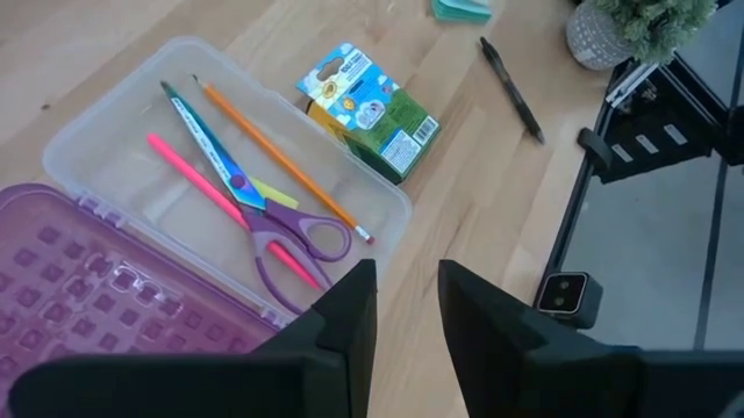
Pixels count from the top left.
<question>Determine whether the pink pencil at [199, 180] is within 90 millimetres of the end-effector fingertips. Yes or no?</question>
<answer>no</answer>
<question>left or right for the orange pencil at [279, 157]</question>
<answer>left</answer>
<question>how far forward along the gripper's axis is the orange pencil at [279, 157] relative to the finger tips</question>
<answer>19.5 centimetres</answer>
